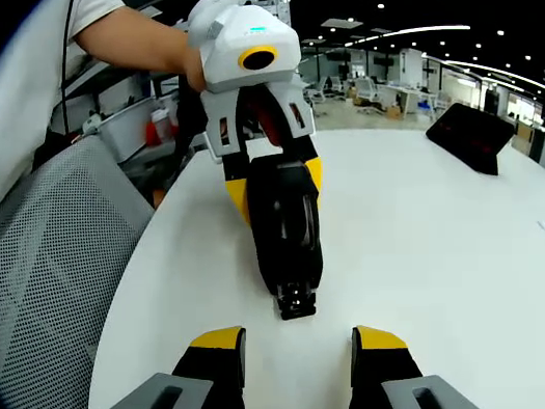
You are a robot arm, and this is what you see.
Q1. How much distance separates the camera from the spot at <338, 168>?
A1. The distance between the lens and the spot at <338, 168> is 12.5 inches.

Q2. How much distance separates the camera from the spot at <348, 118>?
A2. The distance between the lens and the spot at <348, 118> is 127.4 inches.

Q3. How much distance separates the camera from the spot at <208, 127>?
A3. The distance between the lens and the spot at <208, 127> is 7.0 inches.

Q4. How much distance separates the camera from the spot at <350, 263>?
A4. The distance between the lens and the spot at <350, 263> is 6.6 inches.

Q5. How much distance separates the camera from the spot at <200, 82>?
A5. The distance between the lens and the spot at <200, 82> is 7.1 inches.

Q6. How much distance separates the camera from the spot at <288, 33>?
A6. The distance between the lens and the spot at <288, 33> is 4.8 inches.

